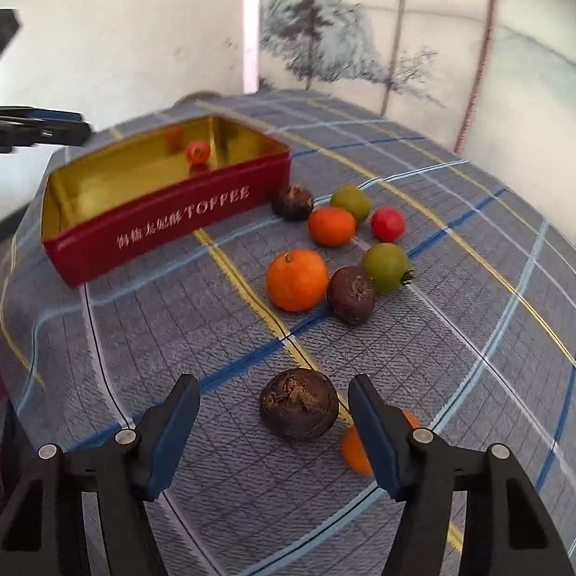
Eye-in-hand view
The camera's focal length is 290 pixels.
Input: Treating the picture as a map oriented with south at the top, which is further south: the dark brown wrinkled fruit at [300, 399] or the green fruit at [386, 263]?
Output: the green fruit
Input: If a tape measure were stretched from the red fruit at [388, 222] to the dark brown wrinkled fruit at [300, 399], which way would it unroll in the image, right or left?
Output: left
Input: Pulling the green fruit at [386, 263] to centre it in the picture: is the leading edge its right or left side?
Output: left
Input: Would the NumPy slice img[:, img.shape[1] // 2:] include the red fruit at [388, 222]?
Output: yes
